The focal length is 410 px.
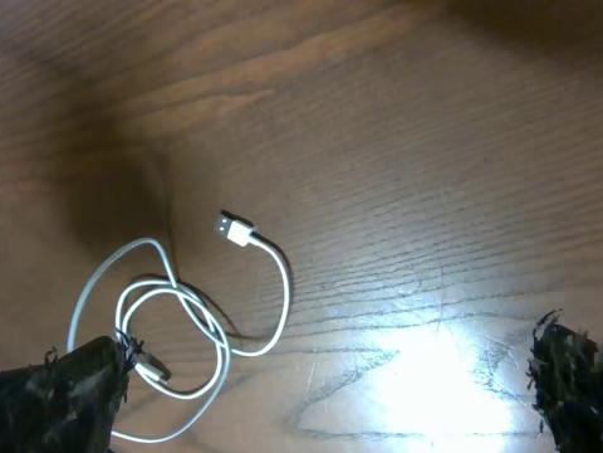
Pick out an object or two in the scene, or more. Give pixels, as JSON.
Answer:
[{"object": "white cable", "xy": [239, 232]}]

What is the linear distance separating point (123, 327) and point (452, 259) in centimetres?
26.0

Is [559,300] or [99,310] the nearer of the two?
[559,300]

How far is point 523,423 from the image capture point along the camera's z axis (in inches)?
9.53

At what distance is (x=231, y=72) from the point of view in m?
0.263

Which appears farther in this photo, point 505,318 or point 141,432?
point 141,432

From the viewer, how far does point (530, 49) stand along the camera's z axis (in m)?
0.205

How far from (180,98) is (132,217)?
0.097 metres

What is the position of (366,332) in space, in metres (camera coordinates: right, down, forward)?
(0.043, 0.069, 0.266)

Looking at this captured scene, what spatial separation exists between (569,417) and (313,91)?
0.215 metres

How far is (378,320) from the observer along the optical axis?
0.857 ft

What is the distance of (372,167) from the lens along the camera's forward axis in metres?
0.244

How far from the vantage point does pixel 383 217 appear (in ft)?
0.811

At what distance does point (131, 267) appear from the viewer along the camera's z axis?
0.321m

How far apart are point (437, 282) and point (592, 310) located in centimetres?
8.4

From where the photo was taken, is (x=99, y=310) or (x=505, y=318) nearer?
(x=505, y=318)

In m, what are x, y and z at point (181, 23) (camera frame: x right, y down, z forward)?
(-0.078, -0.133, 0.268)

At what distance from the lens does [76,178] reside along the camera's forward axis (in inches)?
12.71
